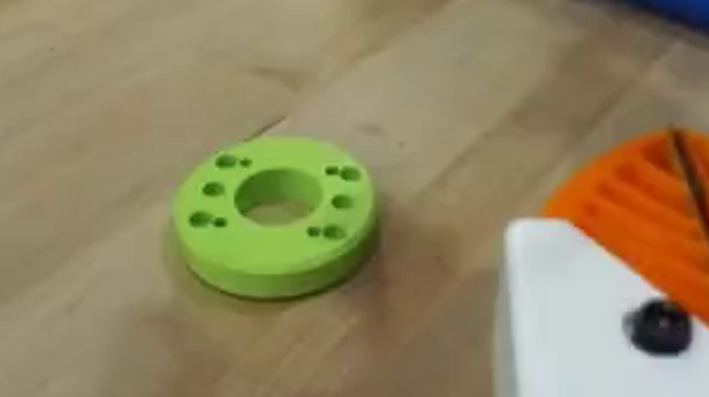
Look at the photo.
The width of the green disc seen at (x=272, y=211) is 9 cm.
The estimated depth of the green disc seen at (x=272, y=211) from the camera is 40 cm.
